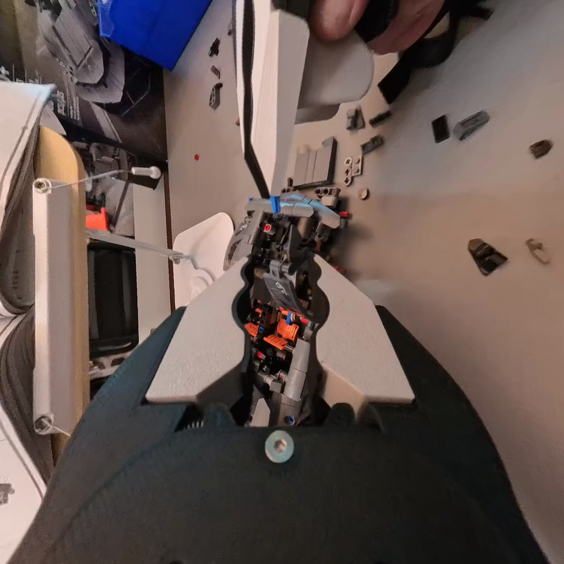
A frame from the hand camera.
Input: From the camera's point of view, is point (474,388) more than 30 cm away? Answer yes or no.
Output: No.
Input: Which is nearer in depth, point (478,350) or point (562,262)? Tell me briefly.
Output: The nearer one is point (562,262).
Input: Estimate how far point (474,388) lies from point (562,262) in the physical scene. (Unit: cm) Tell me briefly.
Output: The distance is about 8.9 cm.
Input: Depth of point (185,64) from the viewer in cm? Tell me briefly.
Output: Estimated at 39.5 cm.
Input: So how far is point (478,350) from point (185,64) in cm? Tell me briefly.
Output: About 55.5 cm, straight-line.
